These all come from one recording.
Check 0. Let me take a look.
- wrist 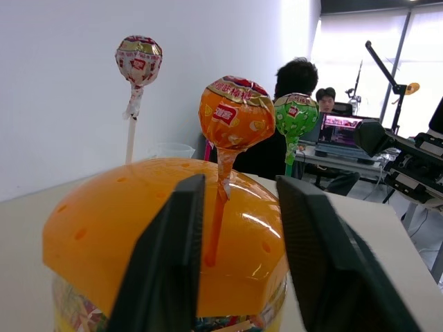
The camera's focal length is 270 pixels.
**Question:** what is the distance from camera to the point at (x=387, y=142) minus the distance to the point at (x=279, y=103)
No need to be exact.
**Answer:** 3 inches

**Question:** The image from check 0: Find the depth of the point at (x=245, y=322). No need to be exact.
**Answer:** 5 inches

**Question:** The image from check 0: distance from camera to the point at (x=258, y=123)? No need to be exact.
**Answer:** 4 inches

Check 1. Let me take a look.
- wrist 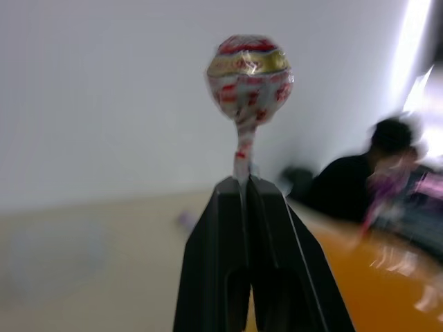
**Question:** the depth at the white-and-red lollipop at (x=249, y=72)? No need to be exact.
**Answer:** 4 inches

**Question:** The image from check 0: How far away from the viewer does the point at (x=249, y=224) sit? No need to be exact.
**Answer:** 5 inches

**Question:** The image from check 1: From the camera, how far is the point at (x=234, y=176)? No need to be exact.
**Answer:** 4 inches

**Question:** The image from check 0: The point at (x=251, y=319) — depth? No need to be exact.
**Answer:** 5 inches

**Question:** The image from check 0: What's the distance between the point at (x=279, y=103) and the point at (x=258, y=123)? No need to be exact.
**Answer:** 3 inches

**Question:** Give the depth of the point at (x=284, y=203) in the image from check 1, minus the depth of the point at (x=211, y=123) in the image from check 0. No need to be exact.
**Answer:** -1 inch

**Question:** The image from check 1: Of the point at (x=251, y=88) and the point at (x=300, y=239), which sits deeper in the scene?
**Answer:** The point at (x=251, y=88)

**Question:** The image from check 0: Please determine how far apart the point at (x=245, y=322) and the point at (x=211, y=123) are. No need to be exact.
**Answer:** 4 inches

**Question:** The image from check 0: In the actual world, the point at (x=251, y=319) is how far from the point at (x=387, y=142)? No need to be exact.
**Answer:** 8 inches

